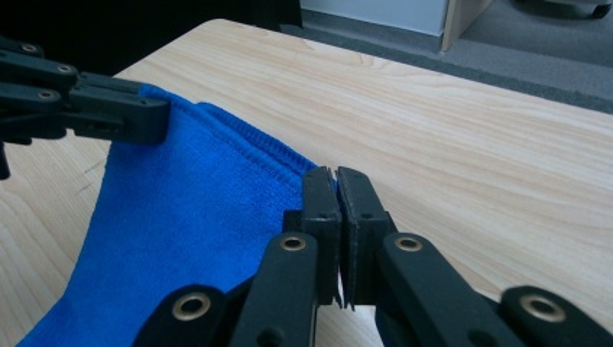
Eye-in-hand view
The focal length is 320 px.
The blue towel at 188,217 sits 16 cm from the camera.
The spot at pixel 172,19 sits 106 cm from the camera.
The spot at pixel 450,229 sits 21 cm from the camera.
The spot at pixel 515,182 sits 22 cm from the camera.
The spot at pixel 164,276 sits 17 cm from the camera.
The spot at pixel 463,240 sits 20 cm from the camera.
The distance separating the blue towel at 188,217 and the spot at pixel 349,100 is roughly 20 cm.
The direct distance between the spot at pixel 450,229 and the spot at pixel 515,182 works out to 6 cm.
